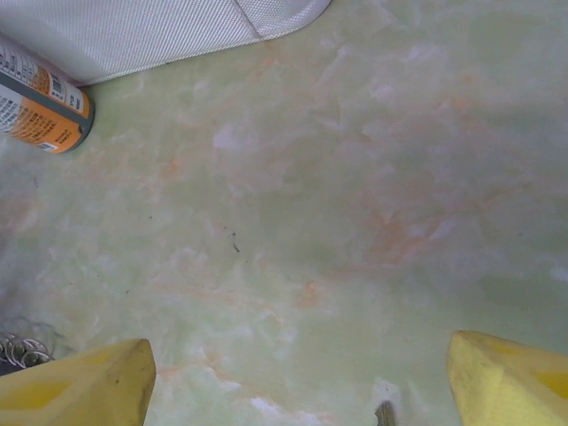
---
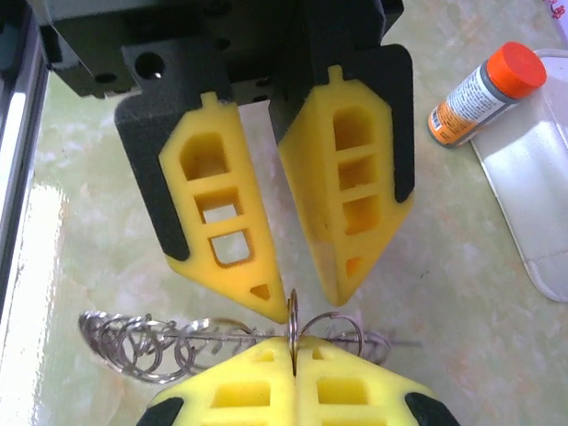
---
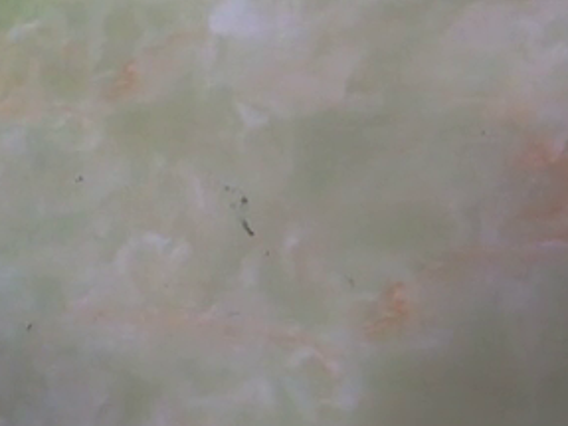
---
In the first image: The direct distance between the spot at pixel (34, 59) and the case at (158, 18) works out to 10.0 cm.
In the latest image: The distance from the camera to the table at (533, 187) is 17.1 cm.
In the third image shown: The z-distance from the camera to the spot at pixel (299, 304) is 19.4 cm.
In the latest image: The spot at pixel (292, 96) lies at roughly 21.6 cm from the camera.
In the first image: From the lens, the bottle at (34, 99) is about 23.9 cm away.
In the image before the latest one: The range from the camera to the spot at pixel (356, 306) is 30.8 cm.
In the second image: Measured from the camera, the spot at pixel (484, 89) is 33.5 cm away.
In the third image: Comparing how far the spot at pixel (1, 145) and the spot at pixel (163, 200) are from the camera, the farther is the spot at pixel (1, 145).
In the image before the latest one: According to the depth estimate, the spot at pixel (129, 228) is 27.8 cm from the camera.
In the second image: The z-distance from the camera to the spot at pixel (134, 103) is 7.9 cm.
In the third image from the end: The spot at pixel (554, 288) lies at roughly 14.3 cm from the camera.
